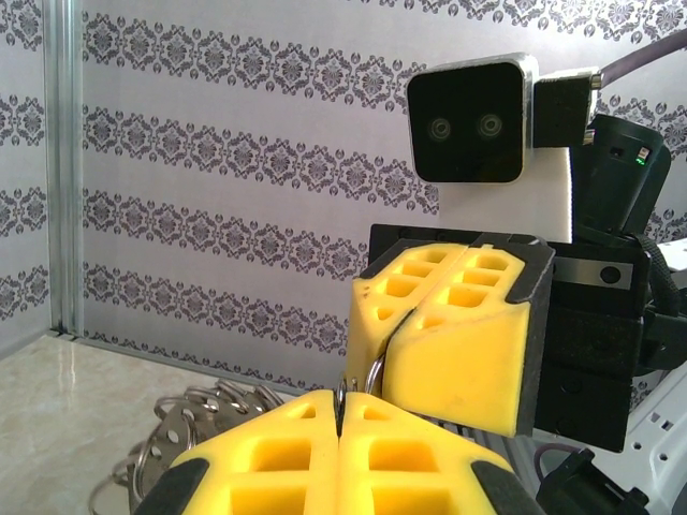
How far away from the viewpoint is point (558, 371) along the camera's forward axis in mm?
147

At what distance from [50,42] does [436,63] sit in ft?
1.860

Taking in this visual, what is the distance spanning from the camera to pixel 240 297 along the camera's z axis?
720mm

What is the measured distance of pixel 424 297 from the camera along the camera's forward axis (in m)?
0.114

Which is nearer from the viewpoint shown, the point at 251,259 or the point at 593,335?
the point at 593,335

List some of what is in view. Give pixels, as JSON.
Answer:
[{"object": "keyring", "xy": [370, 378]}]

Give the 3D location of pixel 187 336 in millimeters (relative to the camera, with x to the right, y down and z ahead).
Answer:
(-267, 135, 756)

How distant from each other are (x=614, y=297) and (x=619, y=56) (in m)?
0.568

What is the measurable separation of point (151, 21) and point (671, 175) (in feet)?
2.557

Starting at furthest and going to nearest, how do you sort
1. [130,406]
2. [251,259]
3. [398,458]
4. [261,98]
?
[251,259] → [261,98] → [130,406] → [398,458]

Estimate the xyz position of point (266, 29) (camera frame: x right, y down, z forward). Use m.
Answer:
(-0.100, -0.332, 0.600)

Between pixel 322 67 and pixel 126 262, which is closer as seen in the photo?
pixel 322 67

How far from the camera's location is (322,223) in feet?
2.181

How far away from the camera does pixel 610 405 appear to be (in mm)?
138

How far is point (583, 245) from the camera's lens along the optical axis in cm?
15.3

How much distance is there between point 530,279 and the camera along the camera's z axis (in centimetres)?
11.5

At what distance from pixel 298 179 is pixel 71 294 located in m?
0.464

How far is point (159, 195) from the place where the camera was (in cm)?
69.2
